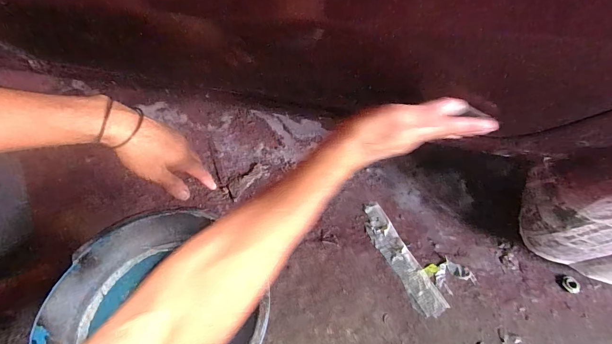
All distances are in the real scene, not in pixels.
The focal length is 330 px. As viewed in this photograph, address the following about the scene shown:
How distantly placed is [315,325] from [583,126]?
0.498 m

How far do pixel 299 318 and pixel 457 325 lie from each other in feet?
0.950

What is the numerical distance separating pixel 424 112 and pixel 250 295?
0.240 m

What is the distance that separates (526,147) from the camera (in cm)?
42.2

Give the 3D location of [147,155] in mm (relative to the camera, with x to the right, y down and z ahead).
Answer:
(-197, -21, 410)

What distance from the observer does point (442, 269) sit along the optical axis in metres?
0.661

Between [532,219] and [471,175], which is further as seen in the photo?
[471,175]

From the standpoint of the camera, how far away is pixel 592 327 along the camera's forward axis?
1.937 ft

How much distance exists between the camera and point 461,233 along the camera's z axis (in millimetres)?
704

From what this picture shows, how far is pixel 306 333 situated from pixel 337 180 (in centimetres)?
38.6

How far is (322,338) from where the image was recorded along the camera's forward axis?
0.586 meters

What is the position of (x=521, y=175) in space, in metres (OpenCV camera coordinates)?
(0.468, 0.008, 0.714)

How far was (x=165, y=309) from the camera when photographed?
0.262m

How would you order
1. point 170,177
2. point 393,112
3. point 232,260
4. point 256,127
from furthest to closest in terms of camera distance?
point 256,127
point 170,177
point 393,112
point 232,260

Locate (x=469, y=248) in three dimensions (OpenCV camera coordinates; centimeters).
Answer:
(34.0, 15.9, 68.5)

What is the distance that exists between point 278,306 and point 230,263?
1.253 ft

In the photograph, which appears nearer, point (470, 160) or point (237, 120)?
point (470, 160)

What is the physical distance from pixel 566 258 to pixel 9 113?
82.6cm

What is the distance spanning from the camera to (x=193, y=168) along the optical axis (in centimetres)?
46.7

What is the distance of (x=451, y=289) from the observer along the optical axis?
0.636 metres

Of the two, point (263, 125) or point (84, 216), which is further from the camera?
point (263, 125)

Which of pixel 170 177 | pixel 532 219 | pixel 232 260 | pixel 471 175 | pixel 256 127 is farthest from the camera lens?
pixel 256 127

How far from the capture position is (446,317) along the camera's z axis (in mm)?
611
